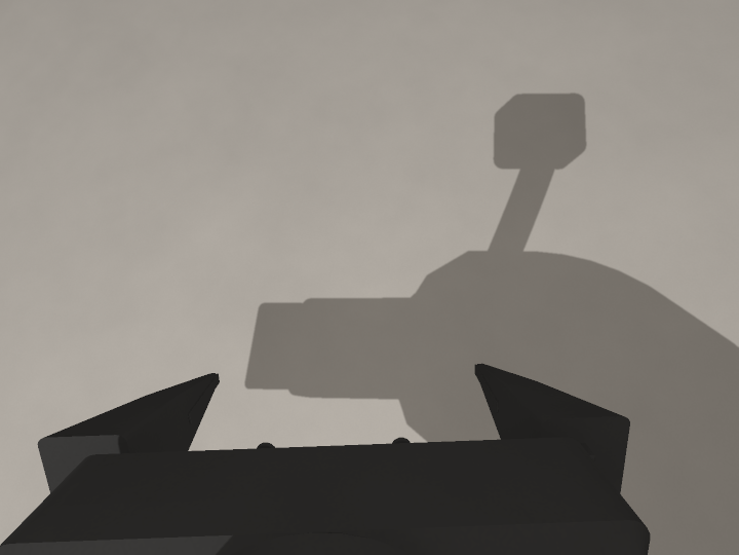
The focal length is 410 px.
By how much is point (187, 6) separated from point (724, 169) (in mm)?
338

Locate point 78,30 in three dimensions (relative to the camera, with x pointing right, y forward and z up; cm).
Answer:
(-20.0, 28.4, 17.0)

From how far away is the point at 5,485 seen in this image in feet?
0.659

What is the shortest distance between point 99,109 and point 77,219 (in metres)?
0.076

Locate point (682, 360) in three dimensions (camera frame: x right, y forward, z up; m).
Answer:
(0.142, 0.187, -0.037)

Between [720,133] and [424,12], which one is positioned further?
[424,12]

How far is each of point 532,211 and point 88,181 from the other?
10.09 inches

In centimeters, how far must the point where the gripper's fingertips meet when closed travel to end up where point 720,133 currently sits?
22.9

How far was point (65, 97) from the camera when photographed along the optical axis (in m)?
0.268

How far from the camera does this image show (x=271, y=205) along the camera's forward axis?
0.755ft

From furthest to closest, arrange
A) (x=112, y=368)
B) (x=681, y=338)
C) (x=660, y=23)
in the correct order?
(x=660, y=23) > (x=112, y=368) > (x=681, y=338)

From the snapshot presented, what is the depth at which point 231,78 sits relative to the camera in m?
0.258

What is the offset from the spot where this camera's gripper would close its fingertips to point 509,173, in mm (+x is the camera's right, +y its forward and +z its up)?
(85, 48, 96)

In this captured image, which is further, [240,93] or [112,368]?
[240,93]

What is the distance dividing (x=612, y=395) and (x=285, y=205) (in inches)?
7.36

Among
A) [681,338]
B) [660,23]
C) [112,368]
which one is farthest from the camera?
[660,23]

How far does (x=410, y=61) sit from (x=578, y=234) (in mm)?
142

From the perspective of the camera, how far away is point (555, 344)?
0.194 meters

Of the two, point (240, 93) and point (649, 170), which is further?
point (240, 93)

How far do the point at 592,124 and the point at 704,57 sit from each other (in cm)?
7.6

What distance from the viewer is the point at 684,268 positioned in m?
0.198

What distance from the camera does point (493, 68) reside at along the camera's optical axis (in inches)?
9.49

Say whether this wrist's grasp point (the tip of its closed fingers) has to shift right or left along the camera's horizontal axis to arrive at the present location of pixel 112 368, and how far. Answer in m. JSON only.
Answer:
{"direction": "left", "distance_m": 0.123}

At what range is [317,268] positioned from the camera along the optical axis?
21.7 cm

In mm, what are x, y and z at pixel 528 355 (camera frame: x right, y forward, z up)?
(75, 194, -37)

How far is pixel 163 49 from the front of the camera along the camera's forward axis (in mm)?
271
